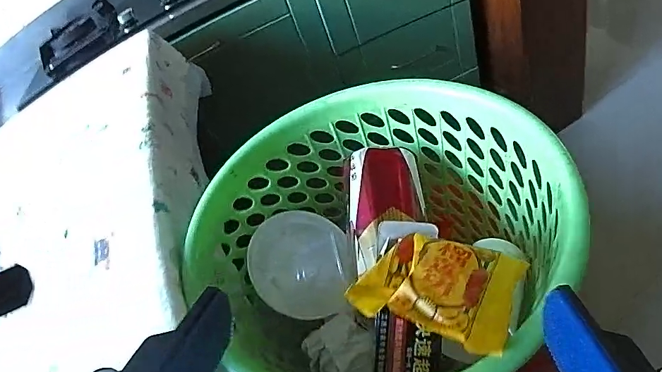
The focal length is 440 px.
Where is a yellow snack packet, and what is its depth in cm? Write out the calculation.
Location: (454, 291)
Edges: (375, 264), (511, 311)
Apparent size = sqrt((511 - 375)^2 + (311 - 264)^2) = 144 px
Physical size: about 7.5 cm
Depth = focal length * physical size / apparent size = 440 * 7.5 / 144 = 22.9 cm
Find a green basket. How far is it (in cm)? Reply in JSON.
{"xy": [497, 173], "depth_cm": 34.9}
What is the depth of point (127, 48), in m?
0.63
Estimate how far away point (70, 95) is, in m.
0.56
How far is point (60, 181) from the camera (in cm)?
37.6
